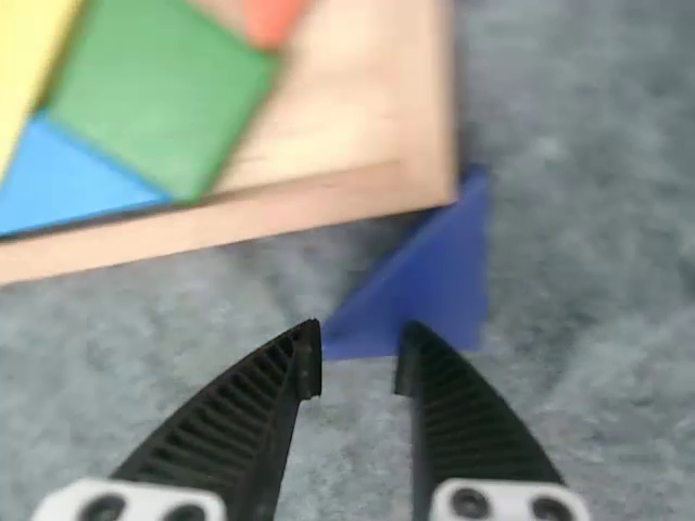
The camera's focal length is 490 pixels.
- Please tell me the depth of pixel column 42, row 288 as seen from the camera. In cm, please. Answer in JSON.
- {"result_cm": 13.5}
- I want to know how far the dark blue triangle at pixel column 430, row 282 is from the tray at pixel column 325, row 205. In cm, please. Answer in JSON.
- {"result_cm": 3.4}
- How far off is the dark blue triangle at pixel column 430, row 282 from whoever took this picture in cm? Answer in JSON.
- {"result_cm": 12.5}
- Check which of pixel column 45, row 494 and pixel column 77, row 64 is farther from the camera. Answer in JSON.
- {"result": "pixel column 45, row 494"}
